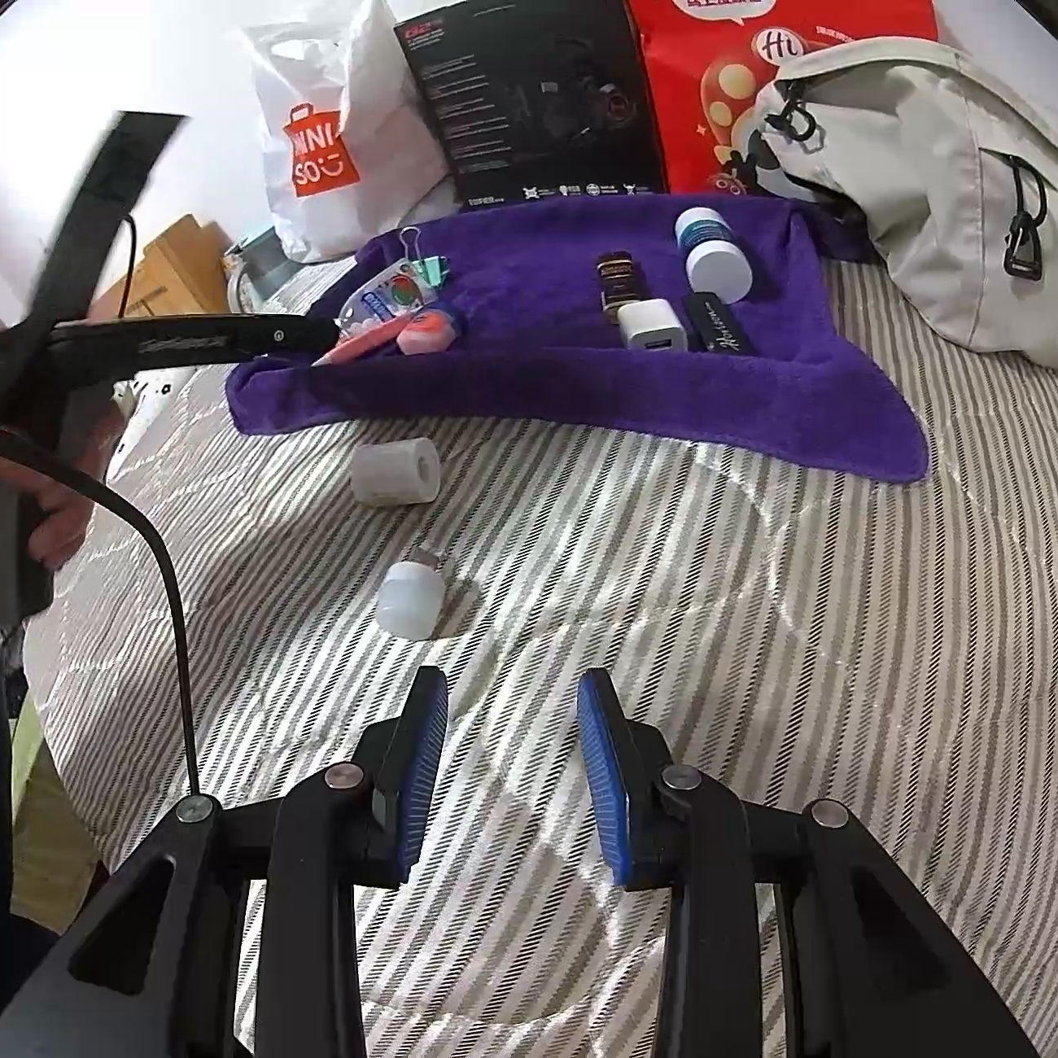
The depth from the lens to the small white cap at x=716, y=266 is 21.9 cm.
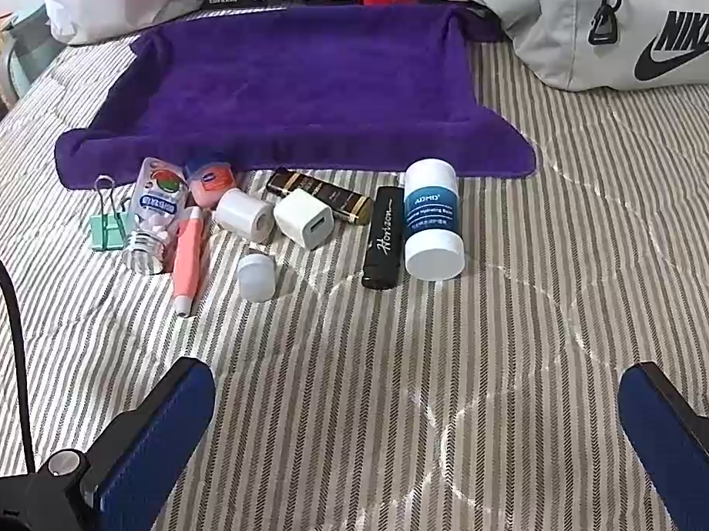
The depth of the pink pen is 28.1 cm.
